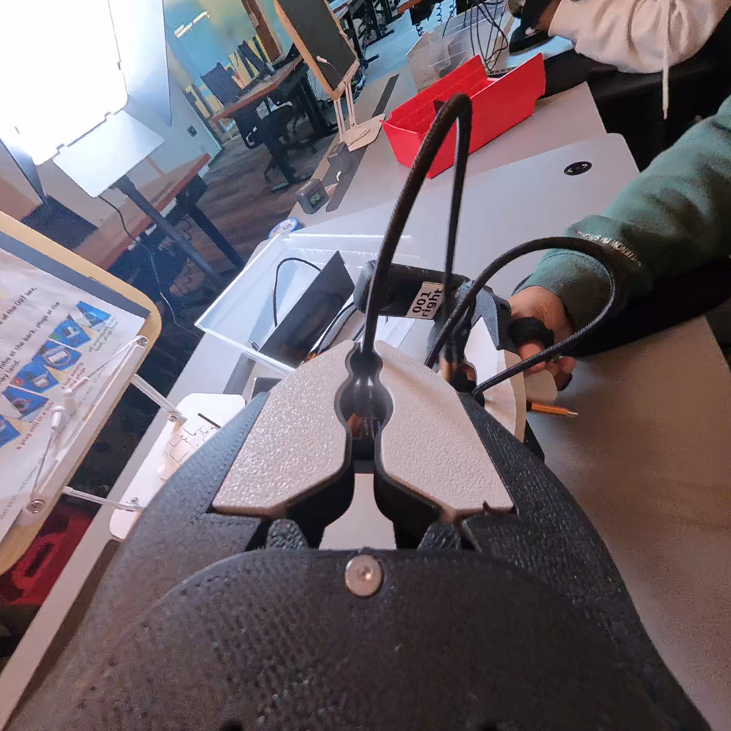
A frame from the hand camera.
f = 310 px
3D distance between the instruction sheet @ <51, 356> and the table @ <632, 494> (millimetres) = 558
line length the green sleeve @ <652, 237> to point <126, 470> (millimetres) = 746
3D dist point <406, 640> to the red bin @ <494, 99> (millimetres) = 851
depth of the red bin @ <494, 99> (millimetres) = 617
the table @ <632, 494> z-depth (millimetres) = 237
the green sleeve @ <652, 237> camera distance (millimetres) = 265
